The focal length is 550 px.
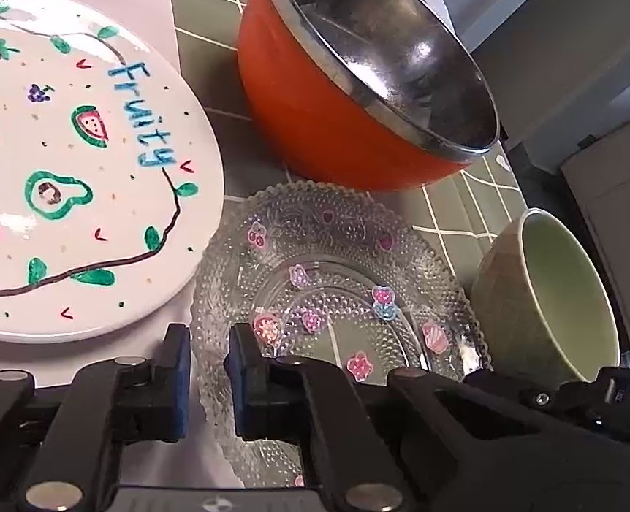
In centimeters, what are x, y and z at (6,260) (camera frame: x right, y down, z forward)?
(-8.7, 0.3, 13.8)

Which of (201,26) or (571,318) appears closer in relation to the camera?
(201,26)

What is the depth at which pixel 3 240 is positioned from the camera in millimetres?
140

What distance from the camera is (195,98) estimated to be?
0.684 ft

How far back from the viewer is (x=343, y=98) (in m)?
0.181

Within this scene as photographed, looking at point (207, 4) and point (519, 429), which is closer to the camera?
point (519, 429)

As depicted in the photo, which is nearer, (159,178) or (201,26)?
(159,178)

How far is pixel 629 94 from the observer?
81.74 inches

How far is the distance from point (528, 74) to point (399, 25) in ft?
8.102

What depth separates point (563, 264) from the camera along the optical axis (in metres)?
0.288

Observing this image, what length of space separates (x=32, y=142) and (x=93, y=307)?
0.062m

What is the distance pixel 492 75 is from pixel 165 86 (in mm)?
2696

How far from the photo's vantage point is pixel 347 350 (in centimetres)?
21.4

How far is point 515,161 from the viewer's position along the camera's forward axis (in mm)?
2431

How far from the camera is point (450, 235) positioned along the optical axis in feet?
0.997

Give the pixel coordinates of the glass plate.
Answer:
(335, 298)

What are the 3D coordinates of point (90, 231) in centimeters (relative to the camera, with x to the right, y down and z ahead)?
(-7.0, -0.7, 16.1)

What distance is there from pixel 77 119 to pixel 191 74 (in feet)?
0.237
